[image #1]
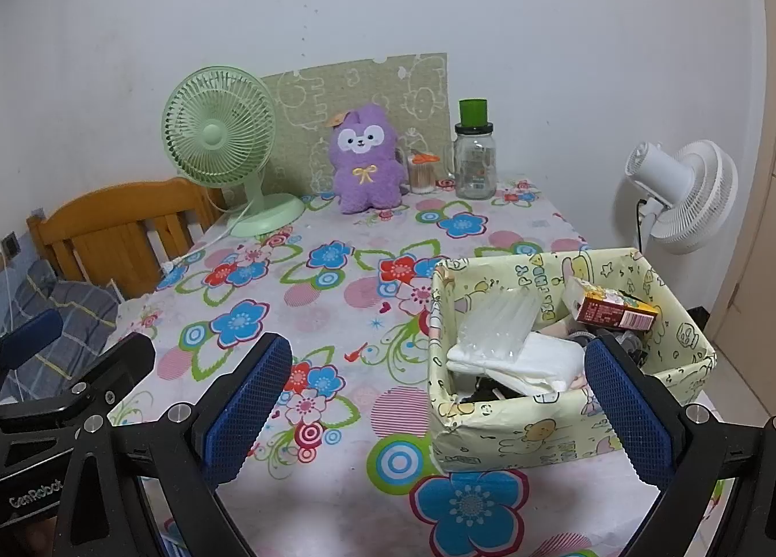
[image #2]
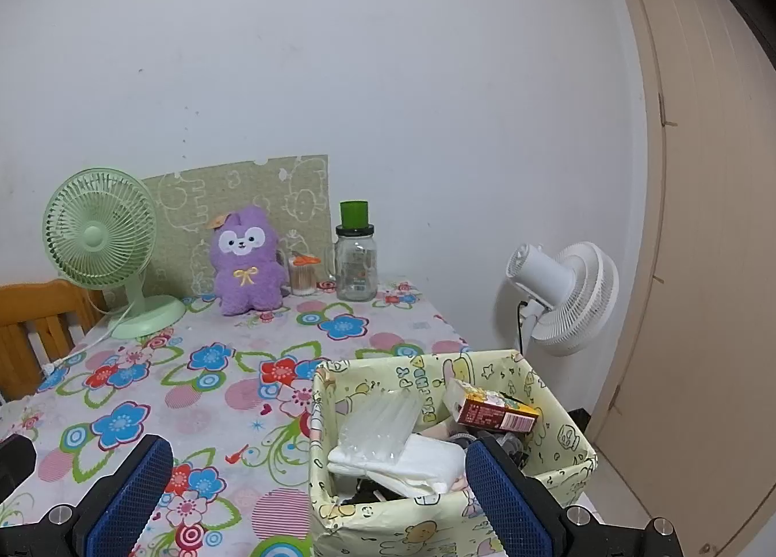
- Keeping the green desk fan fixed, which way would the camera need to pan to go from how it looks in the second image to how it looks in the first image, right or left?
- left
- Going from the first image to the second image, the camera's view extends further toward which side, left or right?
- right
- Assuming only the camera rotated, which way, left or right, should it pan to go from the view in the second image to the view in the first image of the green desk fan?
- left
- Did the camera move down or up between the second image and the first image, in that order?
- down
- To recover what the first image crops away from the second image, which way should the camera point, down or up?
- up
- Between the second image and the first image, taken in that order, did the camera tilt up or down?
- down
